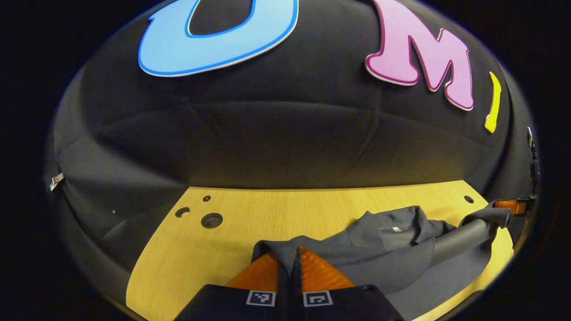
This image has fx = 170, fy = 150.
What distance is point 330,69 from the camera at? (Unit: centimeters) A rough figure will do. Reply in plain English.
The depth at point 330,69 is 22 cm.
Which is closer: point 195,180, point 277,142? Reply in plain English.
Of point 195,180 and point 277,142, the shallower in depth is point 277,142.
Which one is less deep in the scene, point 183,237 or point 241,210? Reply in plain English.
Of the two, point 183,237 and point 241,210, the one nearest the camera is point 183,237.
Quick one: depth of the wooden table at 271,212? (Unit: centimeters) A rough figure will do. Reply in plain English.
Measured from the camera, the wooden table at 271,212 is 36 cm away.
checking depth order, point 412,188 or point 283,143 nearer the camera? Reply in plain English.
Comparing point 412,188 with point 283,143, the nearer to the camera is point 283,143.
How far is it from point 195,180 over to the wooden table at 271,212? (Unit: centimeters) A rough figure will do. Reply in plain English.
The segment joining point 195,180 and the wooden table at 271,212 has a length of 23 cm.
